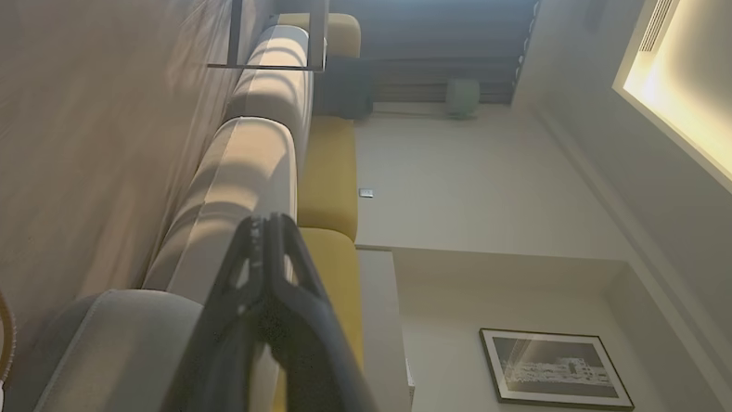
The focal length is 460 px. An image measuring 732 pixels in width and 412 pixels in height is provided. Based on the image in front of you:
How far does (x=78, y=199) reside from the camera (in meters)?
0.808

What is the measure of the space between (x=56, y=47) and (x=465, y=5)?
372.5cm

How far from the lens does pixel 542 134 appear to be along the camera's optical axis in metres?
4.243

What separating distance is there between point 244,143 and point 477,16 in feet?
9.806

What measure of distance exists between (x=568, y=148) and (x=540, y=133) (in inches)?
11.56

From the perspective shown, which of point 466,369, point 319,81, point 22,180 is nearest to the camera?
point 22,180

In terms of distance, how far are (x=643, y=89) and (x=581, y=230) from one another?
3.407ft

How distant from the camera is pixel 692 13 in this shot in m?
2.926

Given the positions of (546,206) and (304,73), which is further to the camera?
(546,206)

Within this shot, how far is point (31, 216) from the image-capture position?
66.5 centimetres

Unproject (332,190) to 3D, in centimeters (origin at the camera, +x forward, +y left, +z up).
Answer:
(250.5, 18.9, 8.8)

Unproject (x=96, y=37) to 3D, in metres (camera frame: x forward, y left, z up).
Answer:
(0.834, 0.559, 0.353)

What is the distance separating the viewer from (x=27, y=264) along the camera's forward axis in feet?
2.180

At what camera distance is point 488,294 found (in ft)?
10.626

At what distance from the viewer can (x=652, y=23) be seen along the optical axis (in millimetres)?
3068

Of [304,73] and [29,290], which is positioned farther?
[304,73]

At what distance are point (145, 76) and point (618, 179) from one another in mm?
3434

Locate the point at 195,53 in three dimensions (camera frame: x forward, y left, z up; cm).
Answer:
(149.7, 60.4, 54.7)

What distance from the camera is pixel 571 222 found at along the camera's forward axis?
3319 millimetres

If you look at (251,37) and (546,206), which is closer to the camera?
(251,37)

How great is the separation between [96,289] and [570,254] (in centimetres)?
282.2

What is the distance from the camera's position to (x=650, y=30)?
122.11 inches

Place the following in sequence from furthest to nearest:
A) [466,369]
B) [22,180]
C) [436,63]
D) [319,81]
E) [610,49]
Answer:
[436,63] > [610,49] > [319,81] > [466,369] > [22,180]
